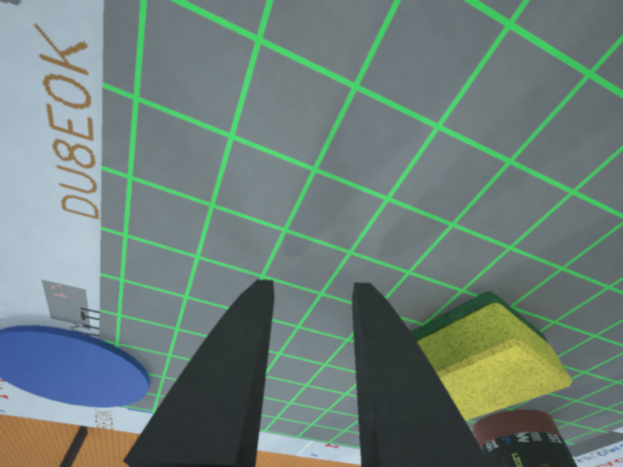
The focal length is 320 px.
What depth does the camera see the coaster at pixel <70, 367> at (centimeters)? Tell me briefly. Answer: The camera is separated from the coaster at pixel <70, 367> by 19.6 cm.
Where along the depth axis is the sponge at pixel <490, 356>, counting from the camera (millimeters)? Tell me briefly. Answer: The sponge at pixel <490, 356> appears at a camera distance of 136 mm.
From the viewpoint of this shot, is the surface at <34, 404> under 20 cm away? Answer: no
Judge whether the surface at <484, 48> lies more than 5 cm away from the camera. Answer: yes
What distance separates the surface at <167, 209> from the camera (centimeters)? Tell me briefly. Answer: In this image, the depth of the surface at <167, 209> is roughly 12.5 cm.
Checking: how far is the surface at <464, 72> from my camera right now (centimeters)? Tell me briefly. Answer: Seen from the camera, the surface at <464, 72> lies at a depth of 9.2 cm.
